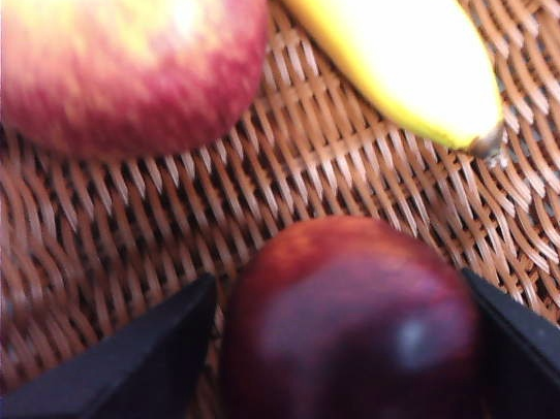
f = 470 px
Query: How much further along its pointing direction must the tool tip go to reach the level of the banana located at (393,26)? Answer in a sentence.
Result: Moving straight along its axis, the tool tip reaches the level of the banana located at (393,26) after 2.5 cm.
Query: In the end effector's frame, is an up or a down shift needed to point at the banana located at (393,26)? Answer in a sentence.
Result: To aim directly at the banana located at (393,26), the end effector must shift, in its own frame, up.
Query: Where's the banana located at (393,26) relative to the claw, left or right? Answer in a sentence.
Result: Measured against the claw, the banana located at (393,26) lies right.
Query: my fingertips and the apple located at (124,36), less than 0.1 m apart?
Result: yes
